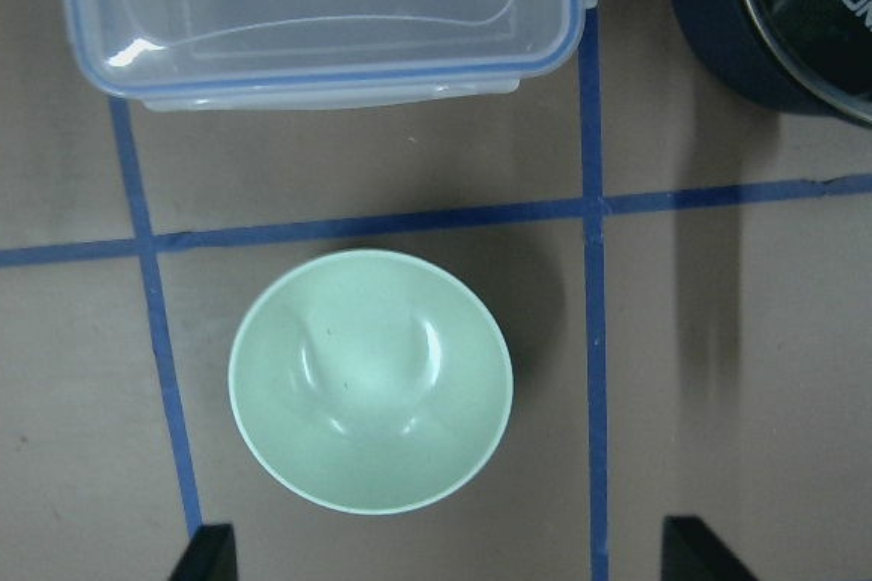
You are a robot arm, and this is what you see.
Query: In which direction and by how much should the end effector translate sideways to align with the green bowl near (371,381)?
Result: Left: 25 mm.
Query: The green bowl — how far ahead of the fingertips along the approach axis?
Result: 220 mm.
